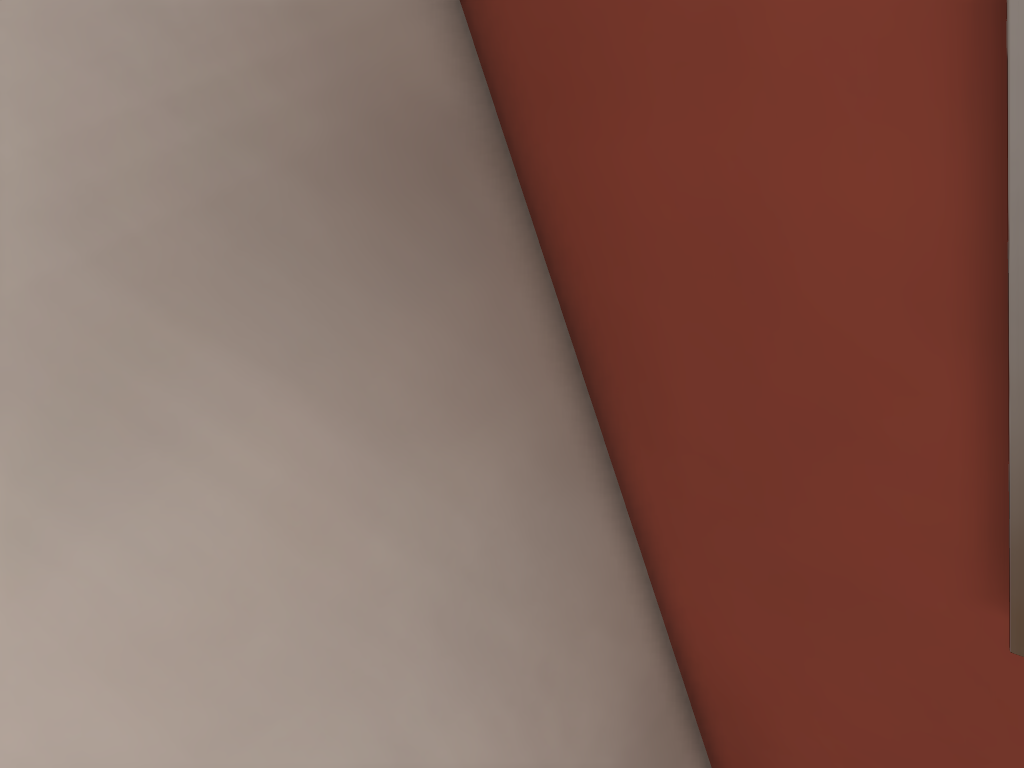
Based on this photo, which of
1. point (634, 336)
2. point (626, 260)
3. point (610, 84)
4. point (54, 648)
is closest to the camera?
point (54, 648)

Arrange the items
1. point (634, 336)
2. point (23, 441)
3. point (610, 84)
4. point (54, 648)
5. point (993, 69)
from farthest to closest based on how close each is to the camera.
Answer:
point (634, 336) → point (610, 84) → point (54, 648) → point (23, 441) → point (993, 69)

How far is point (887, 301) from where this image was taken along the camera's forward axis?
46.1 cm

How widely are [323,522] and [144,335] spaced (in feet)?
0.60

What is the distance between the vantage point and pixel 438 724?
2.163ft

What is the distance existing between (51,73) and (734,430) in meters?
0.52

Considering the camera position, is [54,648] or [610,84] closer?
[54,648]

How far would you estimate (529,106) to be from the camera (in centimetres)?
57.2

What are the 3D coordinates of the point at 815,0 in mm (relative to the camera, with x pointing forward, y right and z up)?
(393, 159, 201)

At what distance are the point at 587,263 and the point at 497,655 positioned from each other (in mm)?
368

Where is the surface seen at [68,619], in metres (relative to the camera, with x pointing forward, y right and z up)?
(0.440, -0.260, -0.138)

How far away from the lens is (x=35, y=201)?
1.305ft

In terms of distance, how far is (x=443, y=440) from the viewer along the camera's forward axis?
2.014ft

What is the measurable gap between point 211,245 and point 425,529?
27.9 cm

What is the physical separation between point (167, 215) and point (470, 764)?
543 mm

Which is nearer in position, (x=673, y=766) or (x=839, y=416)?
(x=839, y=416)

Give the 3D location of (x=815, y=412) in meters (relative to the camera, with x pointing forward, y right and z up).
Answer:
(0.549, 0.222, -0.021)

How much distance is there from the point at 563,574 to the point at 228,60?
20.92 inches

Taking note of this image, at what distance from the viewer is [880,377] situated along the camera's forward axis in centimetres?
49.5

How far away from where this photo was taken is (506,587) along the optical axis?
0.69 metres

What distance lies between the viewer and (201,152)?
1.480ft

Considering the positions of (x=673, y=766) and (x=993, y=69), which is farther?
(x=673, y=766)

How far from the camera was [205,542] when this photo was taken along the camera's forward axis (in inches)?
19.29
